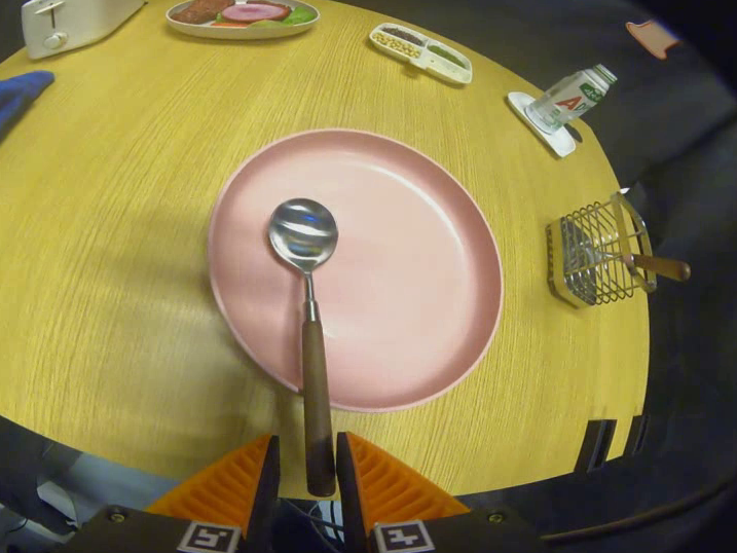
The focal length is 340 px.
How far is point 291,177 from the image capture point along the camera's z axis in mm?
210

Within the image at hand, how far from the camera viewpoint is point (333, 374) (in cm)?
18.0

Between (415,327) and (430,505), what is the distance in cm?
14.2

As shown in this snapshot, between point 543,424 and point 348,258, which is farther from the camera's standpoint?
point 543,424

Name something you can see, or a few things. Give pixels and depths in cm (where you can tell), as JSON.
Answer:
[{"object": "white toaster", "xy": [84, 6]}, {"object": "brown-handled utensil", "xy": [659, 265]}, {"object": "pink plate", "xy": [419, 275], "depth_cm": 23.1}, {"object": "milk carton", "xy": [574, 95]}, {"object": "spoon", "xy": [303, 232], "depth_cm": 19.1}, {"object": "wire cutlery holder", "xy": [588, 258]}]

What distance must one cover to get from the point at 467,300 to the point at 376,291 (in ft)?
0.23

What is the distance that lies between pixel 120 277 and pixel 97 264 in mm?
20

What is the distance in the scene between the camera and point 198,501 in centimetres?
7.1

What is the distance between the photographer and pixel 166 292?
0.16 metres

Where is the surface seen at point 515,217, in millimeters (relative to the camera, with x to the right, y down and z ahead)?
(152, -72, 321)

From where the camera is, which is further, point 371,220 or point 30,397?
point 371,220

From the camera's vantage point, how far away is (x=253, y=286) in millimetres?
179

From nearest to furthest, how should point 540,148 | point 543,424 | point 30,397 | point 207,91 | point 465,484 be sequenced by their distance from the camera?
point 30,397 → point 465,484 → point 207,91 → point 543,424 → point 540,148

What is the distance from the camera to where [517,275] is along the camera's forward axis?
292mm

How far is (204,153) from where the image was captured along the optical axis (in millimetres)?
204

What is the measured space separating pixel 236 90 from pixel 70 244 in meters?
0.20

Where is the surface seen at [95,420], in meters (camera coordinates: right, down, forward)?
(-0.144, 0.086, 0.119)

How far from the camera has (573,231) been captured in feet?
1.01
